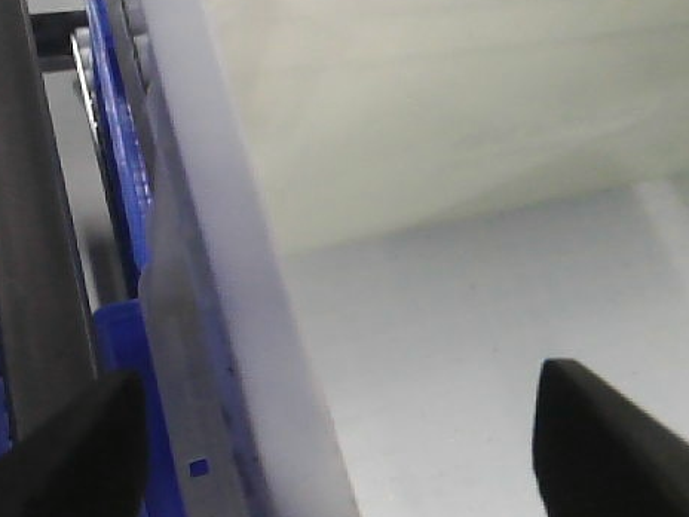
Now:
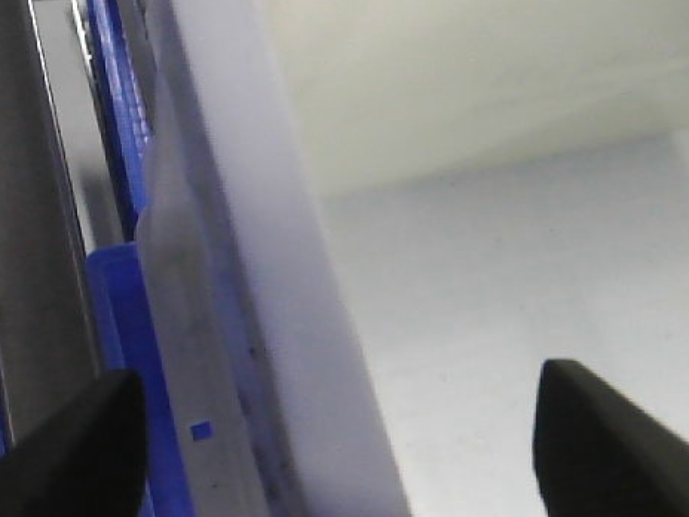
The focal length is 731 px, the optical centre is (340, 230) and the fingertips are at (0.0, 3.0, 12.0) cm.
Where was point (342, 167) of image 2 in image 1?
[317, 224]
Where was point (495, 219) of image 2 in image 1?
[467, 267]
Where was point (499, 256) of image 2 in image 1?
[473, 302]
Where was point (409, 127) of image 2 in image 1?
[377, 186]
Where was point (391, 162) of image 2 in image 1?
[363, 219]
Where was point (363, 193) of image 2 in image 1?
[339, 247]
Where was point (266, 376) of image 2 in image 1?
[242, 390]
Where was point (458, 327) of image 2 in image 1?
[436, 369]
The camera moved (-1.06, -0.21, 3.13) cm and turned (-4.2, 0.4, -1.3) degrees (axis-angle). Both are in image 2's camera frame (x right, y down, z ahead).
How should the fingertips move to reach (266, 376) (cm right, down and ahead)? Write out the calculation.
In image 1: (242, 390)
Lens distortion: small
Corrected for the turn = (242, 390) rotated by (4.2, -0.4, 1.3) degrees = (235, 332)
Parallax in y = 332 − 376 = -44 px
Pixels from centre = 332 − 230 = 102 px
Depth = (focal length × move down − pixels from centre × move ahead) / parallax = (731 × (-0.21) − 102 × 3.13) / (-44) = (-153.51 − 319.26) / (-44) = -472.77 / (-44) = 10.7 cm
Right of the camera = (x − centre x) × depth / focal length = (266 − 340) × 10.7 / 731 = -1.1 cm
Down from the camera = (y − centre y) × depth / focal length = (376 − 230) × 10.7 / 731 = 2.1 cm
Offset = (right, down, depth) − fingertips = (-1.1, 2.1, 10.7) − (0.0, 3.0, 12.0) = (-1.1, -0.9, -1.3) cm
Between the fingers? maybe
